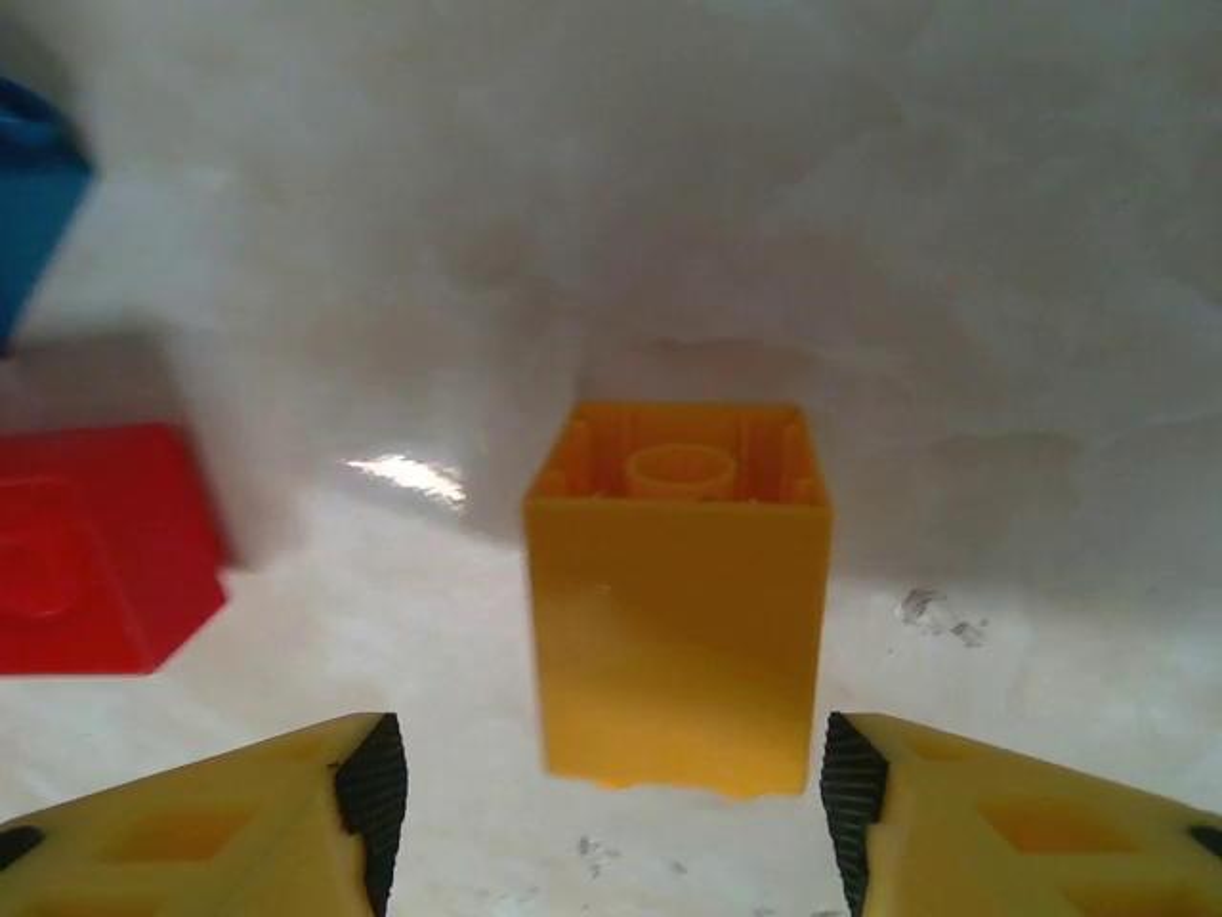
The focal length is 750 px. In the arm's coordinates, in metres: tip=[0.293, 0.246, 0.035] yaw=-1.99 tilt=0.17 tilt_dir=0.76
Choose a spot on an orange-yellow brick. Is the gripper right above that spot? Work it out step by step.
Orange-yellow brick: at (682, 612)
Spot straight below the gripper: (616, 750)
Offset right in the image: about 0.008 m
Offset up in the image: about 0.024 m
Image right, in the arm's axes = (cos(yaw), sin(yaw)) = (cos(-1.99), sin(-1.99)) = (-0.407, -0.913)
Image up, in the arm's axes = (-sin(yaw), cos(yaw)) = (0.913, -0.407)
Move = offset right * image right + offset up * image up = 0.008 * (-0.407, -0.913) + 0.024 * (0.913, -0.407) = (0.019, -0.017) m
Goal = tip + move = (0.293, 0.246) + (0.019, -0.017) = (0.312, 0.229) m
Distance to move = sqrt(0.019^2 + (-0.017)^2) = 0.025 m
Lined up (within 0.02 m)? 0.025 >= 0.02, so no
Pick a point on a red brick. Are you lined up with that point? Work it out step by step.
Red brick: at (88, 554)
Spot straight below the gripper: (616, 750)
Offset right in the image: about -0.071 m
Offset up in the image: about 0.020 m
Image right, in the arm's axes = (cos(yaw), sin(yaw)) = (cos(-1.99), sin(-1.99)) = (-0.407, -0.913)
Image up, in the arm's axes = (-sin(yaw), cos(yaw)) = (0.913, -0.407)
Move = offset right * image right + offset up * image up = -0.071 * (-0.407, -0.913) + 0.020 * (0.913, -0.407) = (0.047, 0.057) m
Goal = tip + move = (0.293, 0.246) + (0.047, 0.057) = (0.340, 0.303) m
Distance to move = sqrt(0.047^2 + 0.057^2) = 0.074 m
Lined up (within 0.02 m)? 0.074 >= 0.02, so no
